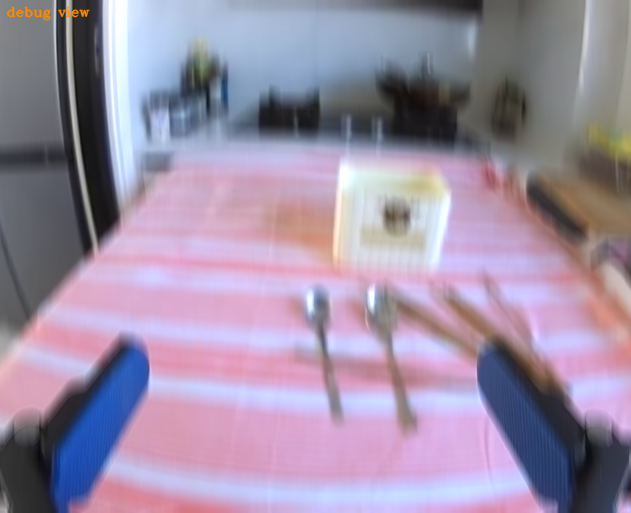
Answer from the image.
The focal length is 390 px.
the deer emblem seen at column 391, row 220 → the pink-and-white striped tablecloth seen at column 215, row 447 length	36.4 centimetres
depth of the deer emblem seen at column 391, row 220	52.6 centimetres
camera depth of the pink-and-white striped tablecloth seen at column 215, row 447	31.0 centimetres
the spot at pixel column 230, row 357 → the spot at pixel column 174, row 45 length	114.3 centimetres
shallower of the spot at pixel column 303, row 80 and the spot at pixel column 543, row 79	the spot at pixel column 543, row 79
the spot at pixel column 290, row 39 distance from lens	130.4 centimetres
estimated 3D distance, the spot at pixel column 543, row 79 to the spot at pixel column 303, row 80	89.2 centimetres
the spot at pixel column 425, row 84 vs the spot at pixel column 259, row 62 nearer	the spot at pixel column 425, row 84
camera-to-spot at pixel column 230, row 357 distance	40.9 centimetres
